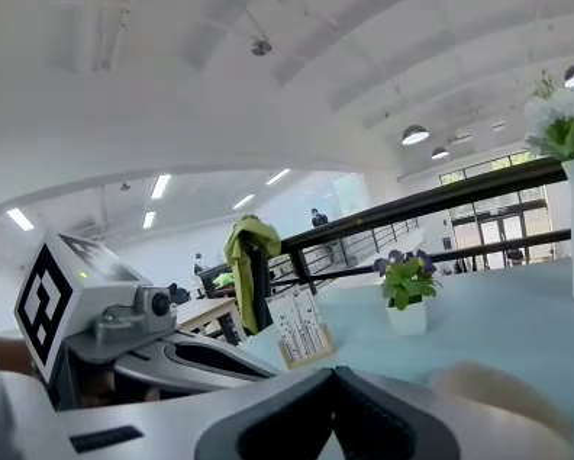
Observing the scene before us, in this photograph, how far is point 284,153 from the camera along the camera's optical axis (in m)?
3.58

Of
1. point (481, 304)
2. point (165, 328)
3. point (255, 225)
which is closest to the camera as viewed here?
point (165, 328)

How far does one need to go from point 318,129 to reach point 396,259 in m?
4.19

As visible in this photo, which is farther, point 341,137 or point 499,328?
point 341,137

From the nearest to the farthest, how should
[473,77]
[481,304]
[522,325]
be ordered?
[522,325], [481,304], [473,77]

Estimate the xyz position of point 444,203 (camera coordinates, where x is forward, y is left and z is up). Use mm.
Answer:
(583, -492, 99)

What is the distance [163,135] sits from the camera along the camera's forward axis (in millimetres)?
2413

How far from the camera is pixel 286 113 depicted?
355.0 centimetres

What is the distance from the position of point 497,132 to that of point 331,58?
4.33m

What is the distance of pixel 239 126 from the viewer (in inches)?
120.62

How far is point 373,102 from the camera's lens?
12.767 feet

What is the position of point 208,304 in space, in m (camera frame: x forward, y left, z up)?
(1.731, 0.660, -0.581)

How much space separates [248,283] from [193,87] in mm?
2763

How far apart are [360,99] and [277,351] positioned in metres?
4.61

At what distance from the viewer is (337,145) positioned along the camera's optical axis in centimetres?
433.2

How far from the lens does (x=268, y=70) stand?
3.00 metres

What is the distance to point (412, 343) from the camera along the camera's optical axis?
0.29m

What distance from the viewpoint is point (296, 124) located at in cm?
368.9

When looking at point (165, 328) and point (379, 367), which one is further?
point (379, 367)

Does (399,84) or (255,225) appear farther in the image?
(399,84)

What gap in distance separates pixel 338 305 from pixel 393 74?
14.183 ft

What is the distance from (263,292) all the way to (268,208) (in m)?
5.41

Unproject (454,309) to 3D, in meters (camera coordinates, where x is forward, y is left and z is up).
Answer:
(0.326, -0.323, -0.152)
